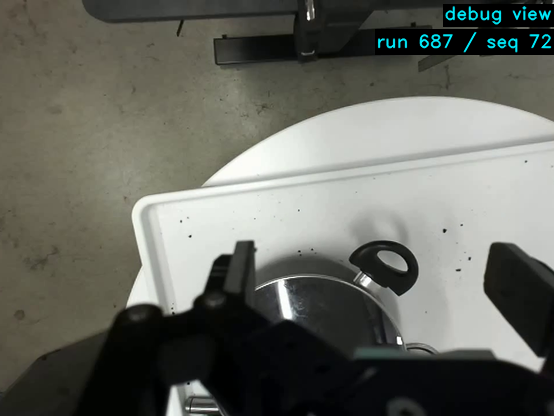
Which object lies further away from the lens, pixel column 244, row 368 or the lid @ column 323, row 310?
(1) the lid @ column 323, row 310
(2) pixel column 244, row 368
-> 1
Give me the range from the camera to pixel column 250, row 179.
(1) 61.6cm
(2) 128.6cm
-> 1
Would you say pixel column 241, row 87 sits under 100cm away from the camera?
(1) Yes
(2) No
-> 2
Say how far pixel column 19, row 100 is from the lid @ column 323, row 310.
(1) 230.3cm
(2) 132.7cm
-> 2
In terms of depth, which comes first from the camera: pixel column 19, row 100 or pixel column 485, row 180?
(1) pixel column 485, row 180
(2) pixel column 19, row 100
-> 1
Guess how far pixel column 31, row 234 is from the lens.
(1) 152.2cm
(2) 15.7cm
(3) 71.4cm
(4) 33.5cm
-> 1
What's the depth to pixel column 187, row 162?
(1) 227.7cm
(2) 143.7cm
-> 2
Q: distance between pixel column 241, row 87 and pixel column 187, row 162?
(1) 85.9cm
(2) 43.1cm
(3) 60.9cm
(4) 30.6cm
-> 4
